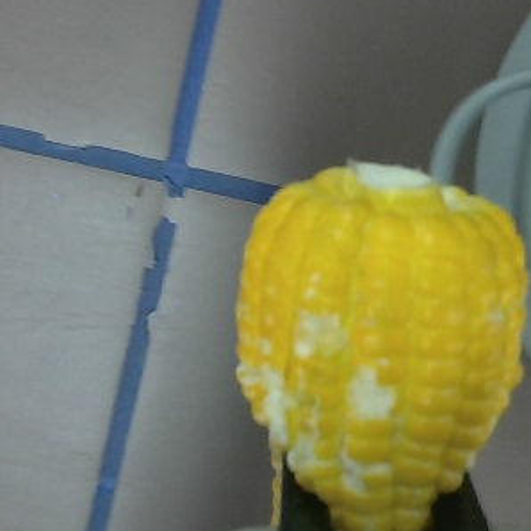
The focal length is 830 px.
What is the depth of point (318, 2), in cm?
36.7
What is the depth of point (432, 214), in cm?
14.0
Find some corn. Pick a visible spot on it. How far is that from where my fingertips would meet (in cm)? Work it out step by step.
Where the fingertips would meet: pixel (368, 493), depth: about 16.0 cm
Corn: pixel (380, 309), depth: about 13.0 cm
Forward = object depth - fingertip depth = 13.0 - 16.0 = -3.0 cm
Right of the fingertips: about 0.0 cm
Down from the fingertips: about -4.0 cm
Distance = sqrt(forward^2 + right^2 + down^2) = sqrt((-3.0)^2 + 0.0^2 + (-4.0)^2) = 5.0 cm
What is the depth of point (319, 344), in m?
0.132
